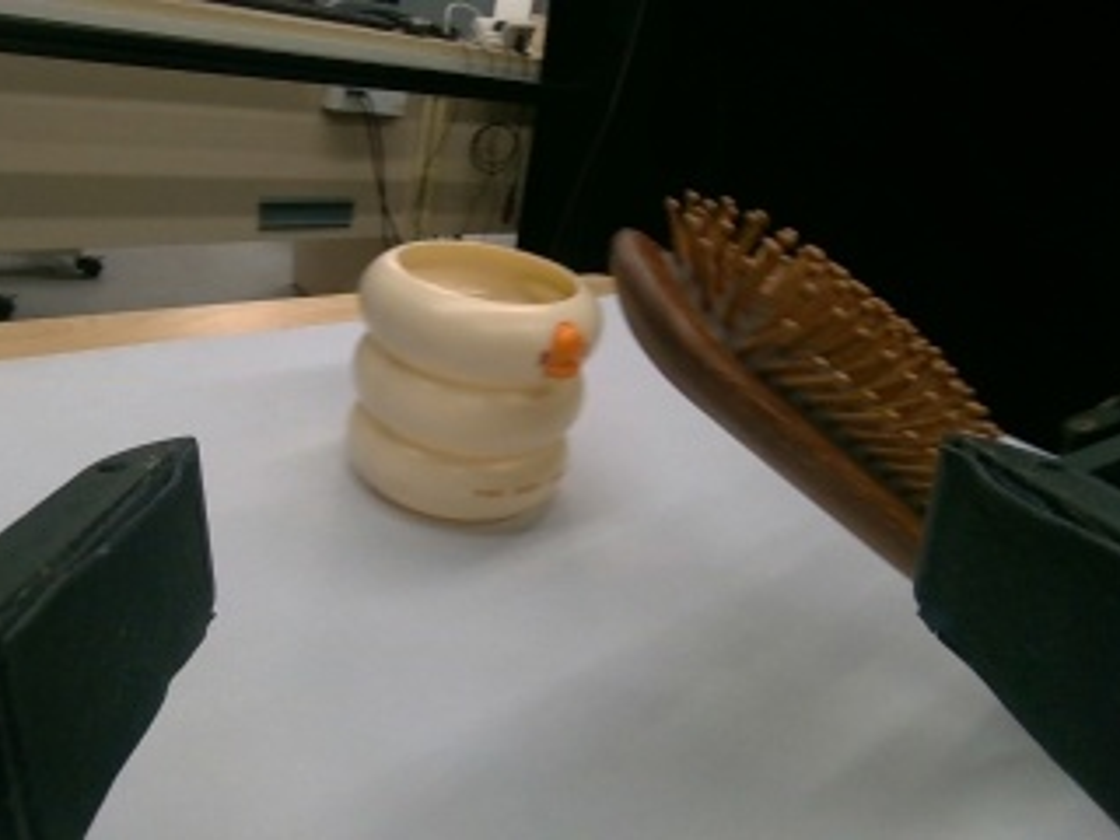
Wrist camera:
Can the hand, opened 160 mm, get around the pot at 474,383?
yes

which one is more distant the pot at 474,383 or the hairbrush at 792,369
the pot

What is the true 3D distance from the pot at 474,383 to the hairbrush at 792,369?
13.2 cm

